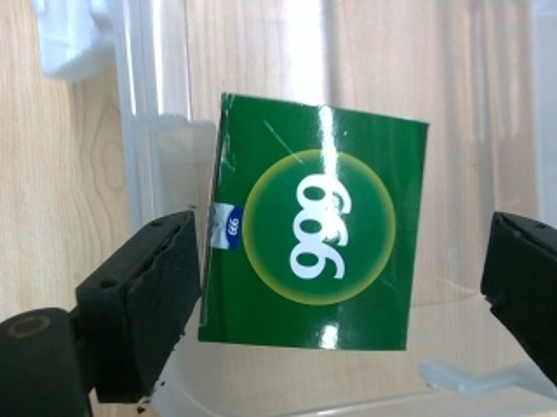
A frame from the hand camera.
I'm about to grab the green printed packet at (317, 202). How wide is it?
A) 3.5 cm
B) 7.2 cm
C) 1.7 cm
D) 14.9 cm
B
